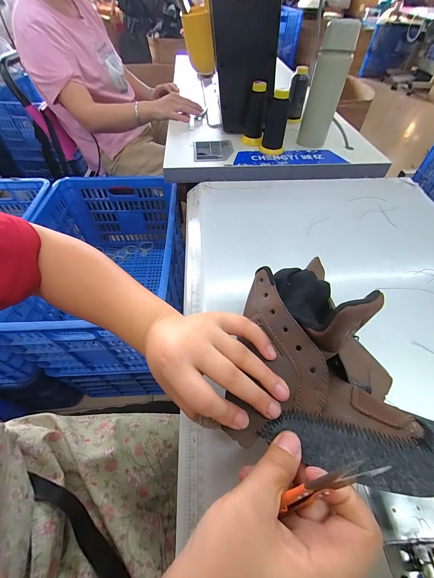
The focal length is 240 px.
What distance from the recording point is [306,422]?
0.182m

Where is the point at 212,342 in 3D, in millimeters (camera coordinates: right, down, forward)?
(-4, 44, 195)

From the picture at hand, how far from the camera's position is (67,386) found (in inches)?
30.92

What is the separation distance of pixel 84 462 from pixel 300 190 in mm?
618

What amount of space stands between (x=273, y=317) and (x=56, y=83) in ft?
2.958

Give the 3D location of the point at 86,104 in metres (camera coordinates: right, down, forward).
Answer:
(-0.379, -0.536, 0.689)

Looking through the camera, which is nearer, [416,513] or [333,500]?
[333,500]

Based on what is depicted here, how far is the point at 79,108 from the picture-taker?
0.698 m

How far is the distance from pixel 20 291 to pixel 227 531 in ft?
0.871

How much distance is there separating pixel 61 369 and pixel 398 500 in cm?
77.4

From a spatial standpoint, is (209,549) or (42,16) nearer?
(209,549)

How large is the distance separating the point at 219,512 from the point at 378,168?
2.316 ft

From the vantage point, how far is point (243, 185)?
51.7 centimetres

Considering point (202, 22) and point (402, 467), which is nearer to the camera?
point (402, 467)

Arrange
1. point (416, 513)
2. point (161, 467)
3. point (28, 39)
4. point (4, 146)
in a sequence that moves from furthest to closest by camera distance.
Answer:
1. point (4, 146)
2. point (28, 39)
3. point (161, 467)
4. point (416, 513)

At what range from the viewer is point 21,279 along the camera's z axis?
9.41 inches

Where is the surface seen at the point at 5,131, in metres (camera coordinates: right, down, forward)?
(-1.091, -0.814, 1.223)

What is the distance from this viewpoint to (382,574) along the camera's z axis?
0.194m

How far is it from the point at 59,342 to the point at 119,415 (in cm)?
25.3

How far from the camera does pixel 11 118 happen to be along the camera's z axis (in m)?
1.176

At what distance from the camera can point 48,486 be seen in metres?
0.309

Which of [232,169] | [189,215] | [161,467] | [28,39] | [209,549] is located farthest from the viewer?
[28,39]

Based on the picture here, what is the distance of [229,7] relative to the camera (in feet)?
1.520
